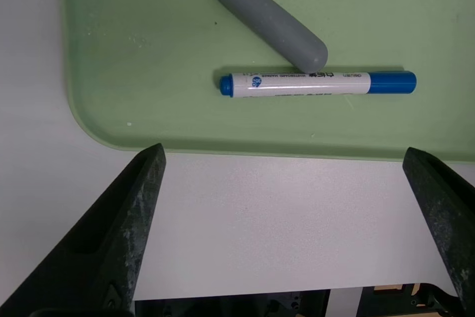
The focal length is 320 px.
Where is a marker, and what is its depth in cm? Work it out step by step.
Location: (308, 83)
Edge pixels: (217, 85), (416, 83)
Size in pixels = √((416 - 217)² + (85 - 83)²) = 199 px
Real size ≈ 14.7 cm
Distance = focal length × real size / size in pixels = 320 × 14.7 / 199 = 23.6 cm
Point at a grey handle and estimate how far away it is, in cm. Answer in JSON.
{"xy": [274, 28], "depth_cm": 20.1}
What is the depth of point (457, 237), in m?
0.09
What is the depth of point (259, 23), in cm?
20.0
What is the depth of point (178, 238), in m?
0.26
